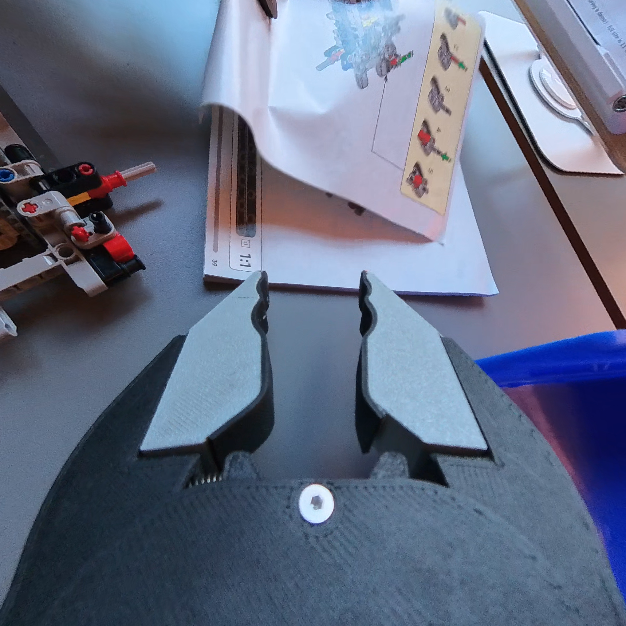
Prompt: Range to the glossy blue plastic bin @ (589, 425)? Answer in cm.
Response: 20.8 centimetres

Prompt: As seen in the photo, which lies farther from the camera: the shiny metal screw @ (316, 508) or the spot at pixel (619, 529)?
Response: the spot at pixel (619, 529)

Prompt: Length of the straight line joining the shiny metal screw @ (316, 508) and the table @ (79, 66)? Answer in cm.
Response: 23.9 centimetres

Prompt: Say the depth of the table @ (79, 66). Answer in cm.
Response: 15.8 centimetres

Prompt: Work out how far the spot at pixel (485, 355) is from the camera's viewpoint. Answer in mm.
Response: 196 millimetres

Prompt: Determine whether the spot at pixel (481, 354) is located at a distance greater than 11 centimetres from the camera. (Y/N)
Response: Y

